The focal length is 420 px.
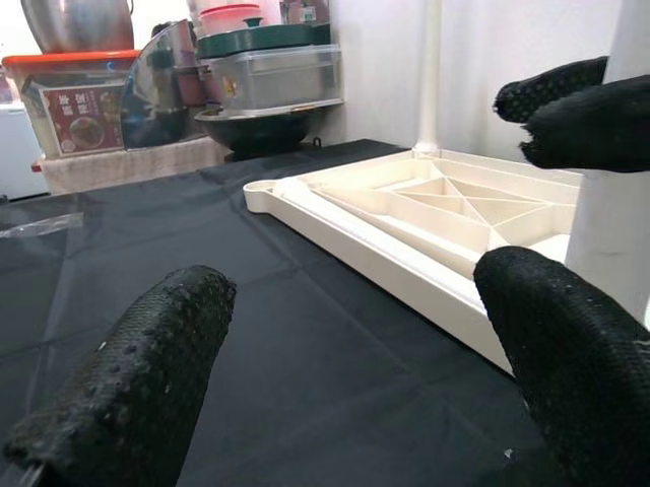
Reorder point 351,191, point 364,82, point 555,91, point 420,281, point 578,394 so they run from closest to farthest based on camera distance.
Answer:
point 578,394
point 555,91
point 420,281
point 351,191
point 364,82

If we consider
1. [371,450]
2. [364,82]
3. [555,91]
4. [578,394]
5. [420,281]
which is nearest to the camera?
[578,394]

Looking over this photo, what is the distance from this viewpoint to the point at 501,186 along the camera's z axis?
1.974 ft

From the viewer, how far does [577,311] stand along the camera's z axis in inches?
2.67

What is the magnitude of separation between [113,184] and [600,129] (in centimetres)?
135.3

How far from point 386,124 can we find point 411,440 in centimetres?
85.7

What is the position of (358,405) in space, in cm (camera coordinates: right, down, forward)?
(1.7, 10.6, 26.0)

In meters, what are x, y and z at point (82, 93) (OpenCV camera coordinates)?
(-0.709, -0.407, 1.188)

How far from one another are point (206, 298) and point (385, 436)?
18.9cm

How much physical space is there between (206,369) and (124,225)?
60.5 centimetres

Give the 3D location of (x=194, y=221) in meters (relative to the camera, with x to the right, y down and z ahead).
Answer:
(-0.199, -0.022, 0.606)

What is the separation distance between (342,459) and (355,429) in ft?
0.068

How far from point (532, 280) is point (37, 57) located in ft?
4.631

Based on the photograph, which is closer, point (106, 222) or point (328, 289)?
point (328, 289)

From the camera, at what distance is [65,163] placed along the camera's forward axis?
46.93 inches

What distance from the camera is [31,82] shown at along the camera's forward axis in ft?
3.742

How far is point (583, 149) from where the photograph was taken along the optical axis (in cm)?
14.0

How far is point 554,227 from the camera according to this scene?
453mm

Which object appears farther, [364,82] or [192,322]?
[364,82]

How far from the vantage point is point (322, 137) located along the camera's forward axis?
1.282 meters

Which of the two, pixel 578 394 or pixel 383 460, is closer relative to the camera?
pixel 578 394

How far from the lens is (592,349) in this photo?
0.207 feet

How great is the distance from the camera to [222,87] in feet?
3.807
